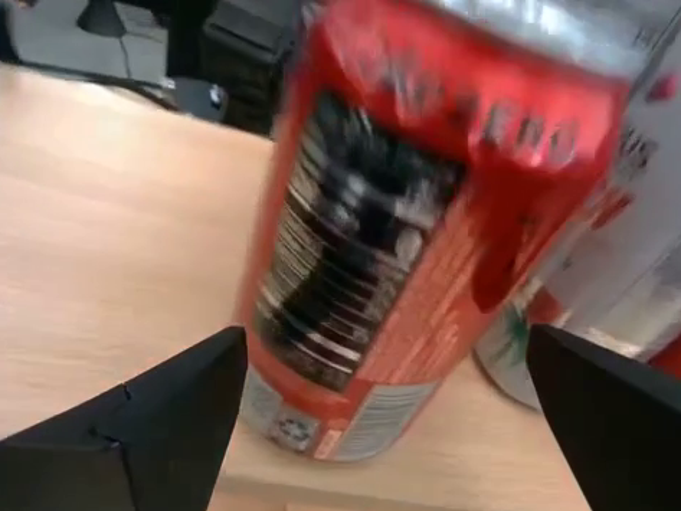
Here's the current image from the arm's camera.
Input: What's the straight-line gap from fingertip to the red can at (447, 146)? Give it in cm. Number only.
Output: 5.0
